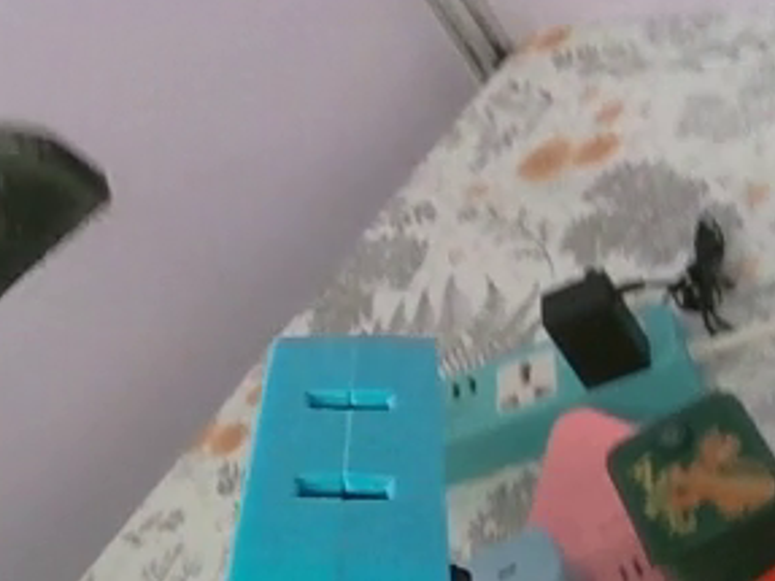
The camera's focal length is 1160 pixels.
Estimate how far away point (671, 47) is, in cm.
81.4
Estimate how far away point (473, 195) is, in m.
0.82
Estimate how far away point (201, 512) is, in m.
0.74
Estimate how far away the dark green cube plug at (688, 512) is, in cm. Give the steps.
Actual span: about 5.6 cm
Edges: (640, 542), (773, 460)
Span in the image = sqrt((773 - 640)^2 + (542 - 460)^2) = 156 px
Depth = focal length * actual span / span in the image = 1160 * 5.6 / 156 = 41.6 cm
